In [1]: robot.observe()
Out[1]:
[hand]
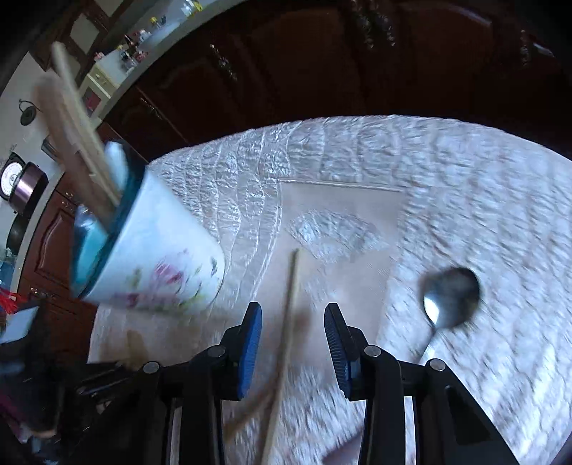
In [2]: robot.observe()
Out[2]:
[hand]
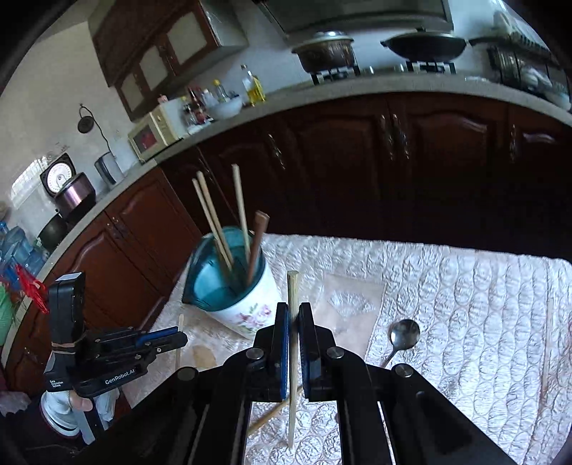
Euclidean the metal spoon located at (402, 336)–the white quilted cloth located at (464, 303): 100 mm
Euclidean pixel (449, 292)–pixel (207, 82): 1679 mm
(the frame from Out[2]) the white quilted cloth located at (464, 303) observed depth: 222 mm
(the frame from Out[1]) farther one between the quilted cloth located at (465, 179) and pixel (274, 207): pixel (274, 207)
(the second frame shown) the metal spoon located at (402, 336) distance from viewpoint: 247 mm
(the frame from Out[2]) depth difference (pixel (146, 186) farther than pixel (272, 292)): 705 mm
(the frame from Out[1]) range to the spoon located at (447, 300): 113 mm
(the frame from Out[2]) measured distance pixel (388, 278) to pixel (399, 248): 48 mm
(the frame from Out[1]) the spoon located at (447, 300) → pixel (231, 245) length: 189 mm
